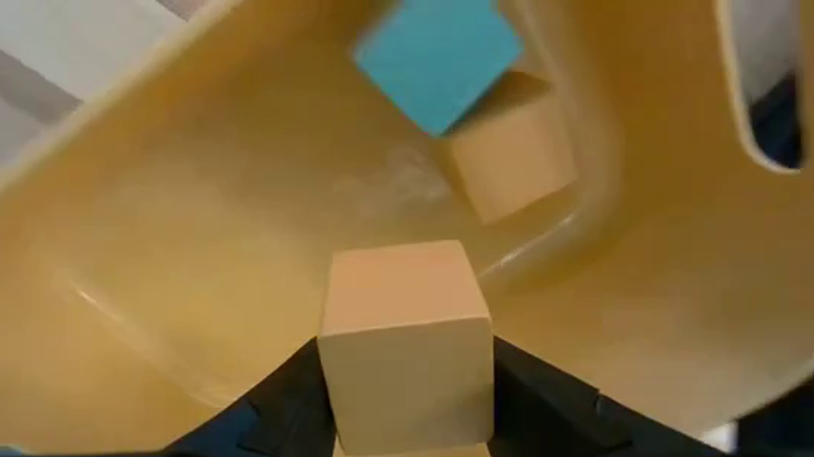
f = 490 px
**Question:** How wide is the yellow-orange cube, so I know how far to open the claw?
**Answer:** Roughly 30 millimeters

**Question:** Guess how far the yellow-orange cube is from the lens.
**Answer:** Roughly 83 millimeters

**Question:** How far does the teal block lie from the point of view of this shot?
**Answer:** Roughly 114 millimeters

